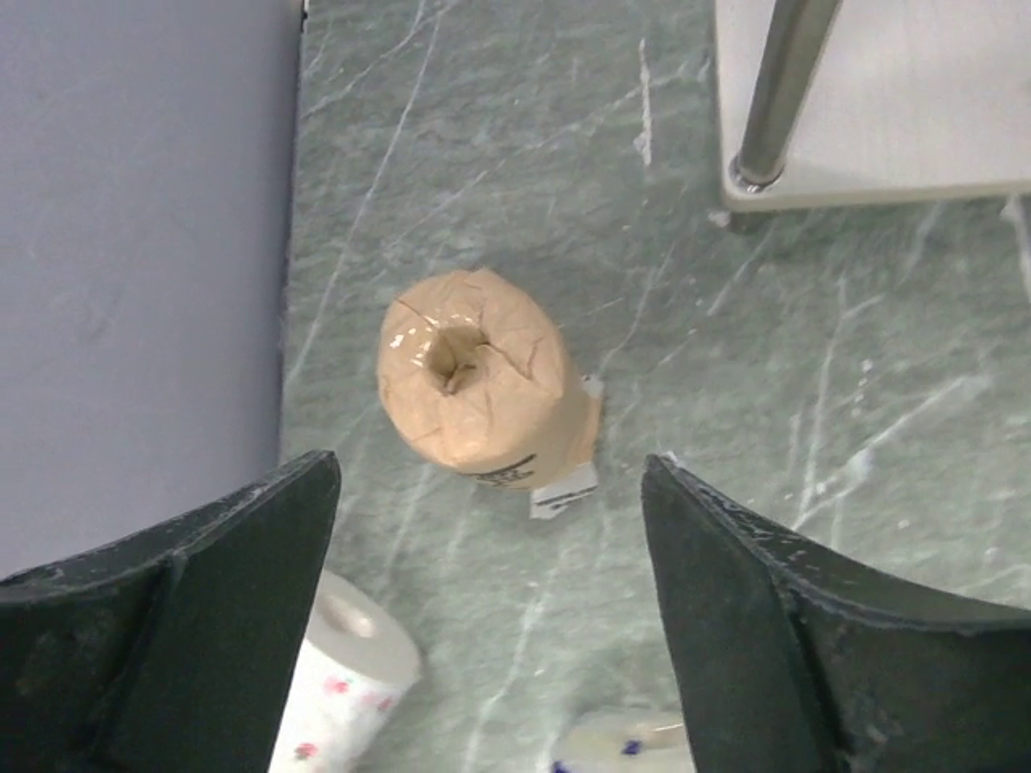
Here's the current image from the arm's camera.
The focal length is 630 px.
Prompt: how long is the tan-wrapped roll at pixel 480,390
Answer in a sentence.
Response: End to end, the tan-wrapped roll at pixel 480,390 spans about 5.6 in.

Prompt: What's the minimum gripper opening that fits around the tan-wrapped roll at pixel 480,390? Answer in a sentence.
Response: A grasp on the tan-wrapped roll at pixel 480,390 requires a jaw opening of about 3.7 in.

Prompt: How far from the camera would you say the white roll at pixel 356,669 is? Answer in a sentence.
Response: The camera sees the white roll at pixel 356,669 at a depth of 13.1 in.

